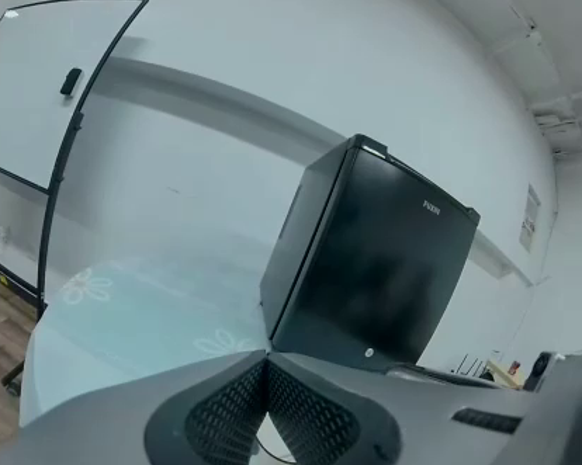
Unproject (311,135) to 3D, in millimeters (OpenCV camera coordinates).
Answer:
(100, -457, 958)

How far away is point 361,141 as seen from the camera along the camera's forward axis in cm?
36.5

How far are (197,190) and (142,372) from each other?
80.4 centimetres

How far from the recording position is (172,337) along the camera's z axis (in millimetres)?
329

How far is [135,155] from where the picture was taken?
0.81 m

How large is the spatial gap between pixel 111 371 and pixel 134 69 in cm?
119.8

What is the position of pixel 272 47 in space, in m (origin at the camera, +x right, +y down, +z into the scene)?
(-0.066, -0.809, 0.760)

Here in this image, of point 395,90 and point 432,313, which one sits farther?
point 395,90

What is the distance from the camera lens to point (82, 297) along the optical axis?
0.957 feet

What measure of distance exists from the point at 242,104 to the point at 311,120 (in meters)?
0.32

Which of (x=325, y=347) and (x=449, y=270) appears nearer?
(x=325, y=347)

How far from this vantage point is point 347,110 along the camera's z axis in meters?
0.86

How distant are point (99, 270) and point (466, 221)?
89.0 centimetres

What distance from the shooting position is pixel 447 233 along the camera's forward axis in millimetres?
420

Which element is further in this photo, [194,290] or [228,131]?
[228,131]

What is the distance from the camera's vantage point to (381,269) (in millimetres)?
396

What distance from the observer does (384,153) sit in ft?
1.22

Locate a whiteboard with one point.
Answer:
[33, 121]
